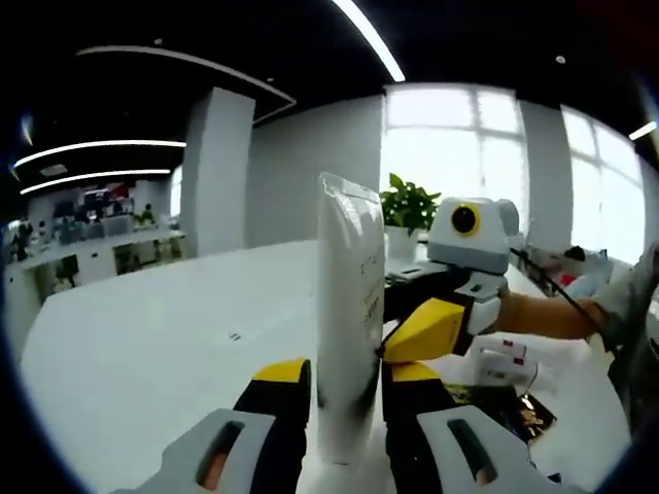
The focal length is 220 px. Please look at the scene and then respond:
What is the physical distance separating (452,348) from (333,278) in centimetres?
8.3

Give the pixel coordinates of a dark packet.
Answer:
(507,410)

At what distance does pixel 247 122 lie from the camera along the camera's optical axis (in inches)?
94.70

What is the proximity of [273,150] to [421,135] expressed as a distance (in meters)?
2.351

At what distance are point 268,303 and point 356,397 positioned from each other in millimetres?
366

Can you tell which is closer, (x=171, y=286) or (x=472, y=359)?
(x=472, y=359)

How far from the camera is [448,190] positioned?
2167 mm

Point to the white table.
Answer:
(154, 350)

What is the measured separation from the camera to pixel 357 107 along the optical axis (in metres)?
2.410

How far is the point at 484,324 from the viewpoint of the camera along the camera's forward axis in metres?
0.115

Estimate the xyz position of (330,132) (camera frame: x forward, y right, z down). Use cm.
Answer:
(267.1, -15.0, -177.6)

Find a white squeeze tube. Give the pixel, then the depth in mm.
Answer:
[348,298], 79 mm

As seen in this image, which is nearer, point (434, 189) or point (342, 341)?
point (342, 341)

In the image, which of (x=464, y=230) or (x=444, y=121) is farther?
(x=444, y=121)

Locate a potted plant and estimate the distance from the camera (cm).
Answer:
[407, 204], 92.6 cm

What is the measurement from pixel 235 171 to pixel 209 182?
412 mm

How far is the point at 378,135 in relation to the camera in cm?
237.1

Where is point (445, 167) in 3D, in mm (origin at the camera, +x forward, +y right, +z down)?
(2127, 1190, -1055)

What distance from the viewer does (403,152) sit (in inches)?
92.07

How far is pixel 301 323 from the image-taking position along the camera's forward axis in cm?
34.4

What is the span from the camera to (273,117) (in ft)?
10.226
